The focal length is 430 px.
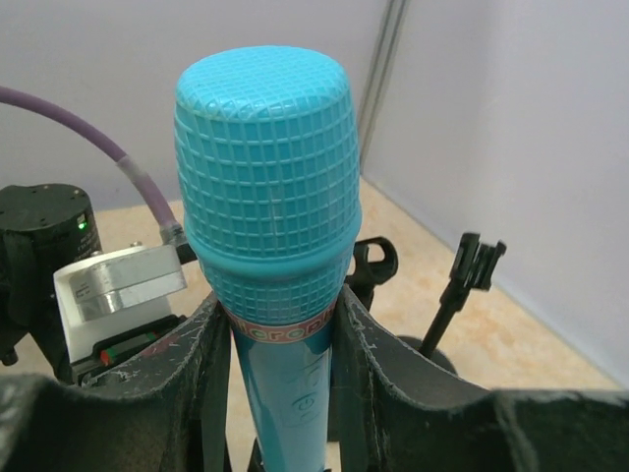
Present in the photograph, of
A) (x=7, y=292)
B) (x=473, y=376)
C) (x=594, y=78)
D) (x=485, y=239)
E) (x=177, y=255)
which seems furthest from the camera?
(x=485, y=239)

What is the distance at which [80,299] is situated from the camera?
0.189 metres

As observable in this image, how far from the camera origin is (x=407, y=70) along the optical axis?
82.9 centimetres

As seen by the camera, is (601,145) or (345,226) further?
(601,145)

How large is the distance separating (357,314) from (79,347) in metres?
0.160

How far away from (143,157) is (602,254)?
72.2 centimetres

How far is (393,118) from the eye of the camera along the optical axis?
0.879 meters

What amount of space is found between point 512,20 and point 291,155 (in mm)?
716

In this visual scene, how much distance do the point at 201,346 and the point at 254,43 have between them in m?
0.713

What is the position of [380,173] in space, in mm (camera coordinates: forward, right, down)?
(938, 144, -137)

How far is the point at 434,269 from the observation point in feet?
2.332

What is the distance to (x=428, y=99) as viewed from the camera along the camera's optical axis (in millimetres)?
802

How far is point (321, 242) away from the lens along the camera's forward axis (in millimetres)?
96

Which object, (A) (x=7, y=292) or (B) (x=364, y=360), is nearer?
(B) (x=364, y=360)

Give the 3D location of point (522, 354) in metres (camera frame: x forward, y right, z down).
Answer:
(0.592, 0.285, 0.163)

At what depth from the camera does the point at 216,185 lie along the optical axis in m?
0.086

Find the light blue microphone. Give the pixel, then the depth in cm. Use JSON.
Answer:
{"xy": [269, 186], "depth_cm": 8.4}

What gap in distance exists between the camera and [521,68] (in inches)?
25.70
